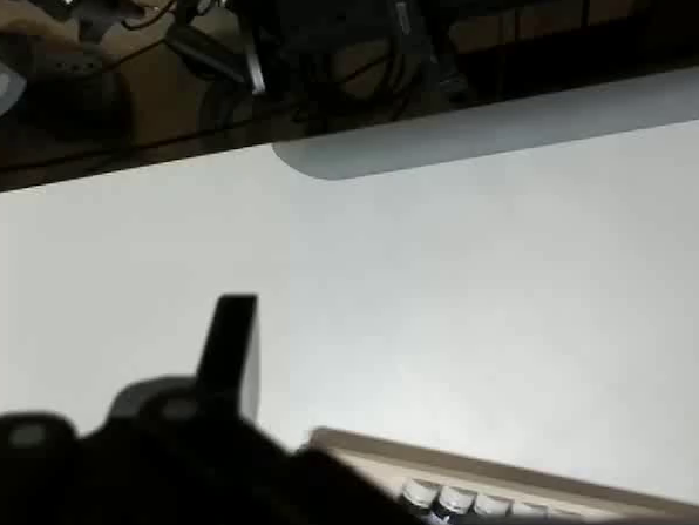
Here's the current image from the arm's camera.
Query: Let me know the depth of point (324, 38). Tell me briefly.
Result: Maybe 83.3 centimeters.
Query: In terms of depth, which comes first from the camera: point (420, 316) or point (128, 135)? Answer in a sentence.
Result: Point (420, 316) is nearer the lens.
Query: Estimate how far from the lens point (86, 206) is. Tell me briefly.
Result: About 65.4 centimeters.
Query: How far does point (53, 305) lie from the point of view of this shot? Tell me briefly.
Result: Depth: 66.5 centimeters.
Query: Tell me the distance from the viewpoint to point (680, 89). Tell me briefly.
Result: 55.7 centimeters from the camera.
Query: What's the camera's distance to point (45, 442)? Tell me briefly.
Result: 10.6 centimeters.
Query: How far is point (420, 316) from point (680, 89)? Tell me briefly.
Result: Looks like 22.6 centimeters.
